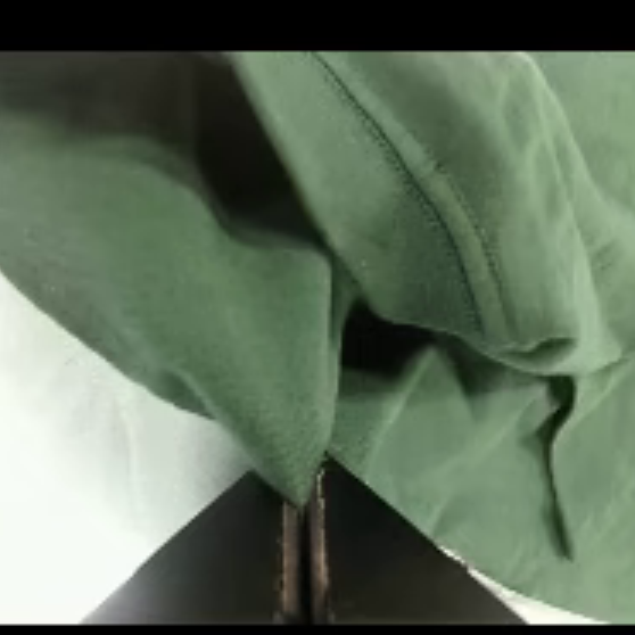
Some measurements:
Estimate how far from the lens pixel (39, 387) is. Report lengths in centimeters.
22.0 cm
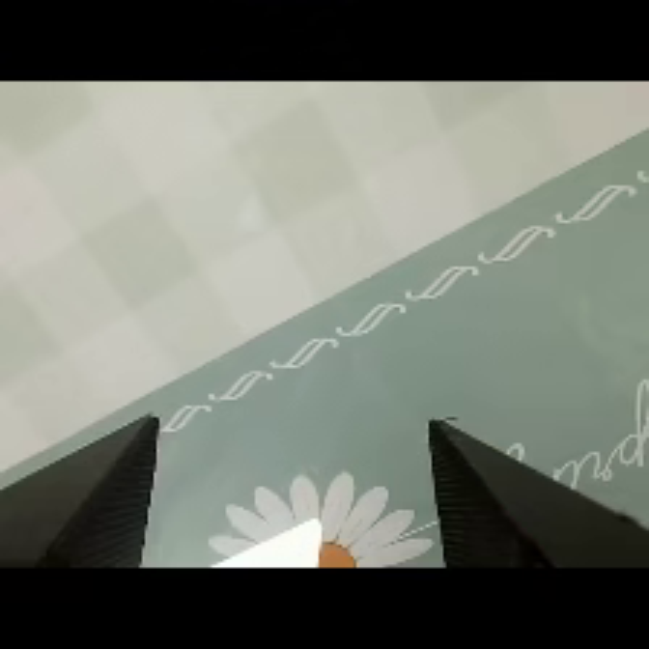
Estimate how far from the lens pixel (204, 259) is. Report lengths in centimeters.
30.6 cm
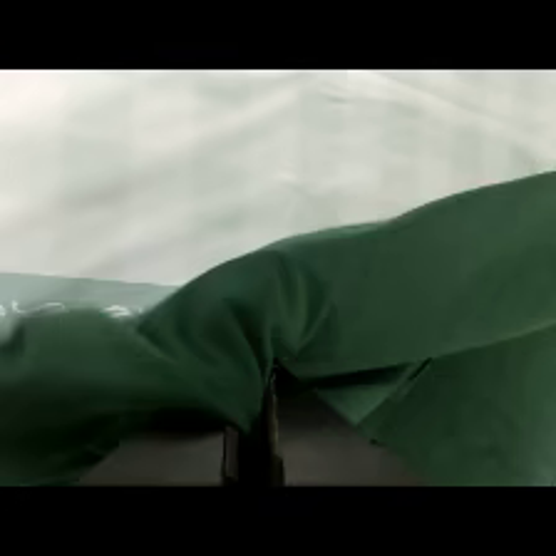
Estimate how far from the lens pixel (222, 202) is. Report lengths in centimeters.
37.5 cm
